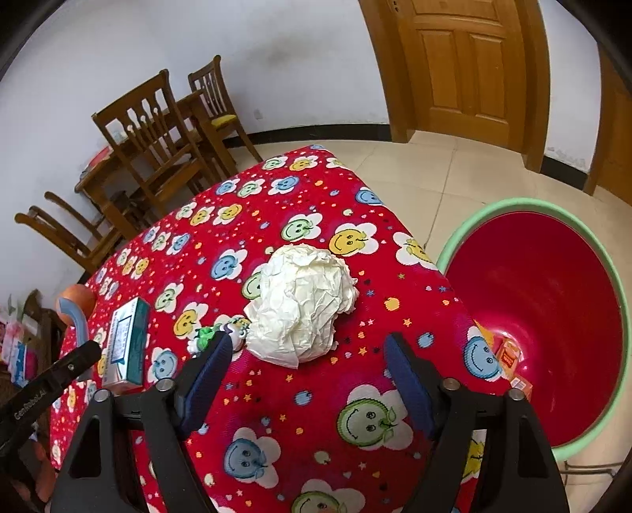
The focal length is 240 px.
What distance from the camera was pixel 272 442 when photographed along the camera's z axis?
10.9 centimetres

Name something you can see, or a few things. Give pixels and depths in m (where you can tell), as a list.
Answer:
- red smiley tablecloth [316,414]: 0.113 m
- crumpled paper ball [302,304]: 0.111 m
- red bin [553,308]

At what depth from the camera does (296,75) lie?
1273 millimetres

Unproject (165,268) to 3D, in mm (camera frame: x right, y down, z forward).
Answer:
(-166, -2, 245)

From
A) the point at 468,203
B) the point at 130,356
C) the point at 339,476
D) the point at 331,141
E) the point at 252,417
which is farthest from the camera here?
the point at 331,141

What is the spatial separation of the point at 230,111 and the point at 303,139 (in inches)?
24.58

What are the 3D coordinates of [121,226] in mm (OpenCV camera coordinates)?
(-921, -215, 915)

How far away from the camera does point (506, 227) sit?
0.631 feet

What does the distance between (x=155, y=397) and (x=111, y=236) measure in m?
1.326

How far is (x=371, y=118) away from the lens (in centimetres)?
131.7

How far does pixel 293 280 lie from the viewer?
0.114 m

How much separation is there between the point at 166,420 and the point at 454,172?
137.4cm

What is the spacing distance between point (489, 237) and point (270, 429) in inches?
10.11

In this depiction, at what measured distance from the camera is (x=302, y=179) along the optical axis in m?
0.262

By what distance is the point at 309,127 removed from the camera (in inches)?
63.27

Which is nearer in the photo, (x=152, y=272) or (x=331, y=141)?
(x=152, y=272)

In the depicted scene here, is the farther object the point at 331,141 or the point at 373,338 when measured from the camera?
the point at 331,141

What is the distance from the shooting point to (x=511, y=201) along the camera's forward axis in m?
0.177
